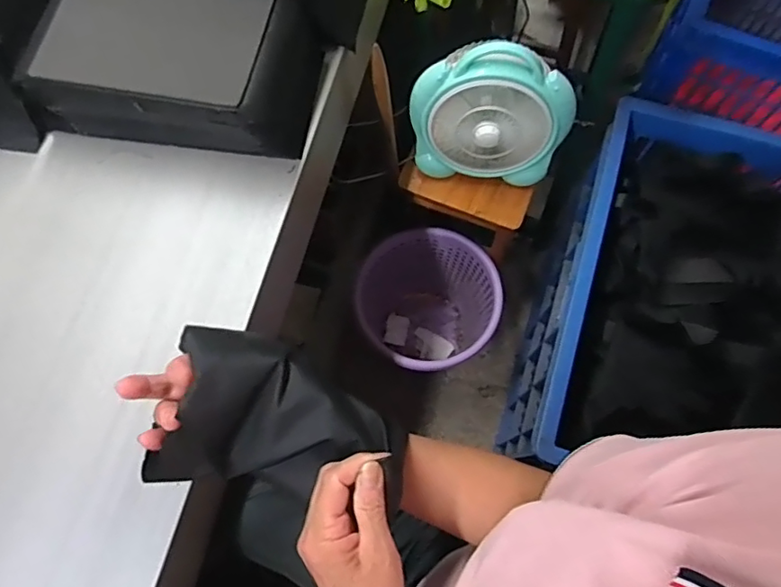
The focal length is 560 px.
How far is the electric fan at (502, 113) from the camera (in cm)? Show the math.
Edges: (409, 113), (576, 113)
Actual size ~ 25.8 cm
Apparent size = 576 - 409 = 167 px
Distance from the camera = focal length * actual size / apparent size = 560 * 25.8 / 167 = 86.5 cm
